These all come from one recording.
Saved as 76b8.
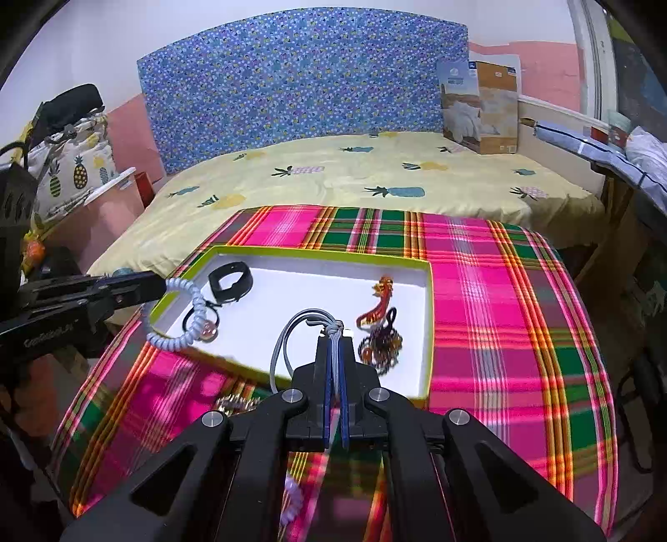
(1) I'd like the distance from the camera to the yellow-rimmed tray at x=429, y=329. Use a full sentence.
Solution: The distance from the camera to the yellow-rimmed tray at x=429, y=329 is 8 inches.
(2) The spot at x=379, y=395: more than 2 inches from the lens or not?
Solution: yep
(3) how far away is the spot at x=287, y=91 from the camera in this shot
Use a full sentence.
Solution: The range from the camera to the spot at x=287, y=91 is 43 inches.
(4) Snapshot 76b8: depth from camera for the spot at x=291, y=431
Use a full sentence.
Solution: The estimated depth of the spot at x=291, y=431 from the camera is 3 inches.
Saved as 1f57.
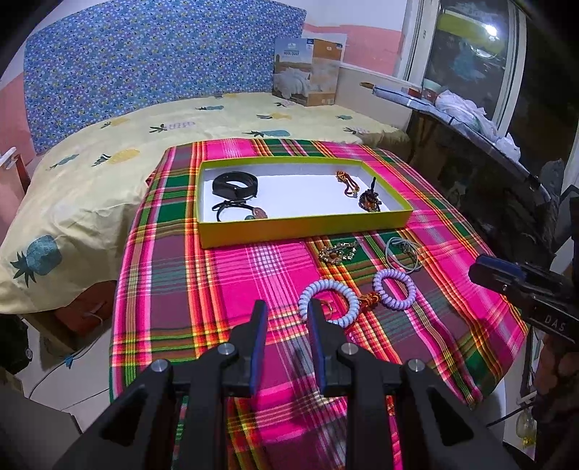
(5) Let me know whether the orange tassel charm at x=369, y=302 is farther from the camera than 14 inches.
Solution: nope
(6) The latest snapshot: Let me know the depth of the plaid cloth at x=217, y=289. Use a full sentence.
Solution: The plaid cloth at x=217, y=289 lies at roughly 7 inches from the camera.
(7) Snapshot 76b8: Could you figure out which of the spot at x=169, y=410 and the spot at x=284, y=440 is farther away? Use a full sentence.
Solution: In terms of distance to the camera, between the spot at x=169, y=410 and the spot at x=284, y=440 the larger belongs to the spot at x=169, y=410.
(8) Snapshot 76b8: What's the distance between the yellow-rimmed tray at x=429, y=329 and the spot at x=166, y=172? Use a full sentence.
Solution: The actual distance between the yellow-rimmed tray at x=429, y=329 and the spot at x=166, y=172 is close to 65 inches.
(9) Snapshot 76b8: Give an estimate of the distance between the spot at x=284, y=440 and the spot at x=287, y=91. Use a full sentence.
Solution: distance from the spot at x=284, y=440 to the spot at x=287, y=91 is roughly 58 inches
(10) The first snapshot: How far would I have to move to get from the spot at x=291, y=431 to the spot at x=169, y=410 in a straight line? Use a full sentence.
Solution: The distance from the spot at x=291, y=431 to the spot at x=169, y=410 is 8 inches.
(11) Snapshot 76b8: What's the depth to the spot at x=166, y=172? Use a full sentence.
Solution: The distance between the lens and the spot at x=166, y=172 is 48 inches.
